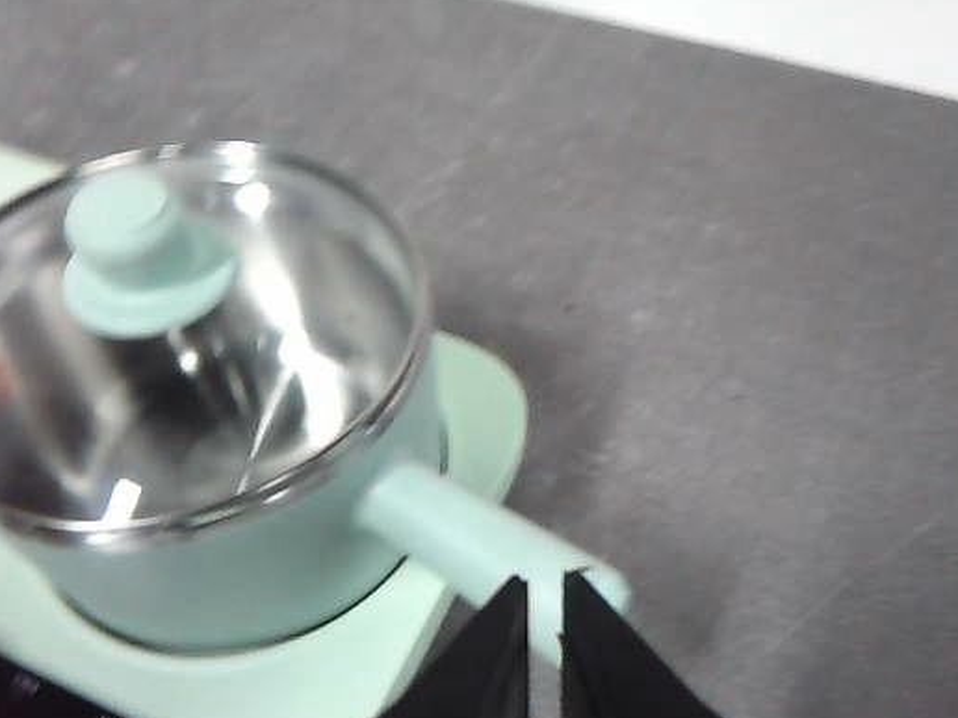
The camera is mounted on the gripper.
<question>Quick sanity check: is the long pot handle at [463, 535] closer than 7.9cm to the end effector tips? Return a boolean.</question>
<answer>False</answer>
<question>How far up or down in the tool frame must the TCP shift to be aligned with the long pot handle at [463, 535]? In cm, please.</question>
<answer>Move 5.3cm down.</answer>
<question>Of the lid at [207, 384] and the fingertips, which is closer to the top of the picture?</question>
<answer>The lid at [207, 384] is nearer the top of the picture than the fingertips.</answer>
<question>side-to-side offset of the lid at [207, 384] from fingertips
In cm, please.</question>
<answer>Estimate: 12.5cm to the left.</answer>
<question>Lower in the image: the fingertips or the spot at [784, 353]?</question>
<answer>In the image, the fingertips appear lower than the spot at [784, 353].</answer>
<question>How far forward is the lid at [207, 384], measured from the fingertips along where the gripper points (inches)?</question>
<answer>About 7.4in, forward only.</answer>
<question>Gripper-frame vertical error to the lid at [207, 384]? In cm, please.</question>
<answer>Go 3.5cm down.</answer>
